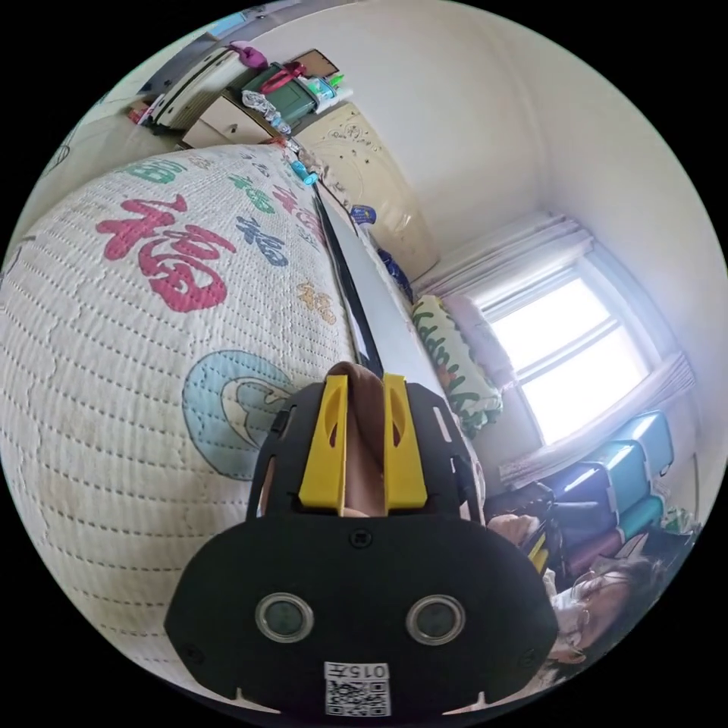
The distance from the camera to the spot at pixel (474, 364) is 141.1cm.
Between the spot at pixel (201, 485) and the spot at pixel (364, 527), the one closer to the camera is the spot at pixel (364, 527).
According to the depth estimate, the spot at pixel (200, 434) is 9.0cm from the camera.
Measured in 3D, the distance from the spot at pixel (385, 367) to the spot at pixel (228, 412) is 30.5cm.
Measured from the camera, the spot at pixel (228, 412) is 11.5cm away.
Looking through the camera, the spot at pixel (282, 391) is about 17.0cm away.
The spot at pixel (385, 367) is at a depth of 39.2cm.
